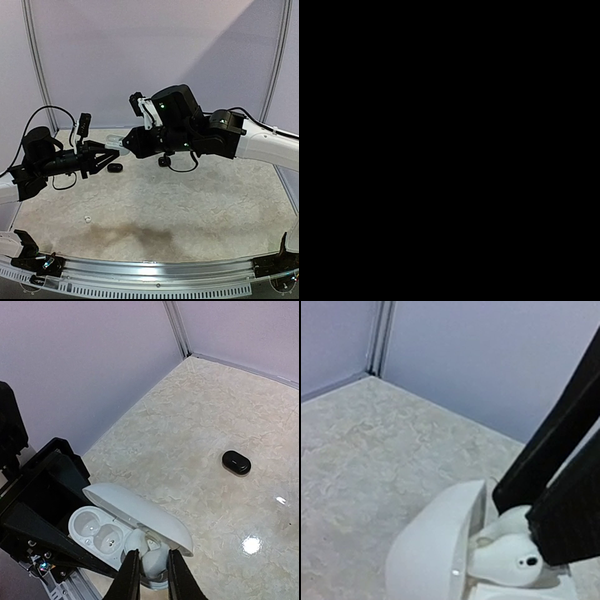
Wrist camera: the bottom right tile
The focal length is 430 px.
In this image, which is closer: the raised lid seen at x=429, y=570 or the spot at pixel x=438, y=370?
raised lid seen at x=429, y=570
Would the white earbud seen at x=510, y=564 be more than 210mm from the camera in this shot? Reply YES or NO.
NO
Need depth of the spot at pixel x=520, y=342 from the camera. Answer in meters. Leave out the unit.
0.794
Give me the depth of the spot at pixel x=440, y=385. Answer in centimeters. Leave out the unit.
91.7
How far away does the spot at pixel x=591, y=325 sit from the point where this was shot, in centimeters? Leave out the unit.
71.4
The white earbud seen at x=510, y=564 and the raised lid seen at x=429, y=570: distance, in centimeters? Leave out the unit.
2.4
